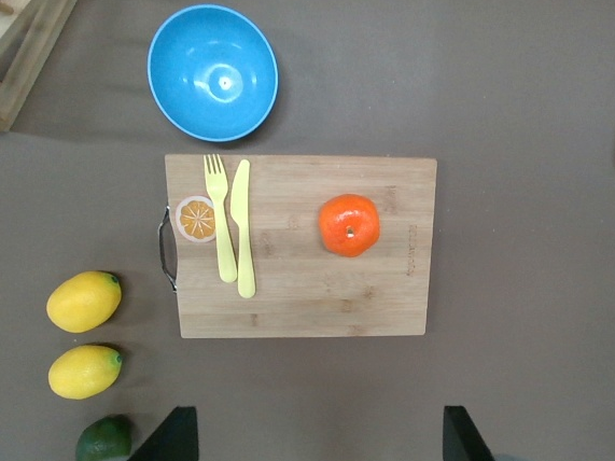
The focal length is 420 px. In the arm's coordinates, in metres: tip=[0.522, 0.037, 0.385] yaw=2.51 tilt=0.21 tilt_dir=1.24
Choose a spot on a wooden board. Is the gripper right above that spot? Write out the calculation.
Wooden board: at (315, 293)
Spot straight below the gripper: (320, 231)
Error right in the picture ≈ -0.010 m
Error up in the picture ≈ -0.093 m
Picture right, in the arm's axes = (cos(yaw), sin(yaw)) = (cos(2.51), sin(2.51)) = (-0.807, 0.590)
Picture up, in the arm's axes = (-sin(yaw), cos(yaw)) = (-0.590, -0.807)
Move = error right * picture right + error up * picture up = -0.010 * (-0.807, 0.590) + (-0.093) * (-0.590, -0.807) = (0.063, 0.069) m
Goal = tip + move = (0.522, 0.037) + (0.063, 0.069) = (0.585, 0.106) m
Length of the move = sqrt(0.063^2 + 0.069^2) = 0.093 m
Lined up (within 0.02 m)? 0.093 >= 0.02, so no
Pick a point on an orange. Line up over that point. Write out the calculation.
Orange: at (348, 218)
Spot straight below the gripper: (320, 231)
Error right in the picture ≈ 0.032 m
Error up in the picture ≈ 0.016 m
Picture right, in the arm's axes = (cos(yaw), sin(yaw)) = (cos(2.51), sin(2.51)) = (-0.807, 0.590)
Picture up, in the arm's axes = (-sin(yaw), cos(yaw)) = (-0.590, -0.807)
Move = error right * picture right + error up * picture up = 0.032 * (-0.807, 0.590) + 0.016 * (-0.590, -0.807) = (-0.035, 0.006) m
Goal = tip + move = (0.522, 0.037) + (-0.035, 0.006) = (0.487, 0.043) m
Length of the move = sqrt((-0.035)^2 + 0.006^2) = 0.036 m
Lined up before the move (within 0.02 m)? 0.036 >= 0.02, so no
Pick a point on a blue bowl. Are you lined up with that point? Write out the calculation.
Blue bowl: at (211, 59)
Spot straight below the gripper: (320, 231)
Error right in the picture ≈ -0.114 m
Error up in the picture ≈ 0.190 m
Picture right, in the arm's axes = (cos(yaw), sin(yaw)) = (cos(2.51), sin(2.51)) = (-0.807, 0.590)
Picture up, in the arm's axes = (-sin(yaw), cos(yaw)) = (-0.590, -0.807)
Move = error right * picture right + error up * picture up = -0.114 * (-0.807, 0.590) + 0.190 * (-0.590, -0.807) = (-0.020, -0.221) m
Goal = tip + move = (0.522, 0.037) + (-0.020, -0.221) = (0.502, -0.184) m
Length of the move = sqrt((-0.020)^2 + (-0.221)^2) = 0.222 m
Lined up (within 0.02 m)? 0.222 >= 0.02, so no
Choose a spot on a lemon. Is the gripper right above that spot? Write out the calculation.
Lemon: at (84, 301)
Spot straight below the gripper: (320, 231)
Error right in the picture ≈ -0.280 m
Error up in the picture ≈ -0.075 m
Picture right, in the arm's axes = (cos(yaw), sin(yaw)) = (cos(2.51), sin(2.51)) = (-0.807, 0.590)
Picture up, in the arm's axes = (-sin(yaw), cos(yaw)) = (-0.590, -0.807)
Move = error right * picture right + error up * picture up = -0.280 * (-0.807, 0.590) + (-0.075) * (-0.590, -0.807) = (0.270, -0.105) m
Goal = tip + move = (0.522, 0.037) + (0.270, -0.105) = (0.792, -0.068) m
Length of the move = sqrt(0.270^2 + (-0.105)^2) = 0.290 m
Lined up (within 0.02 m)? 0.290 >= 0.02, so no
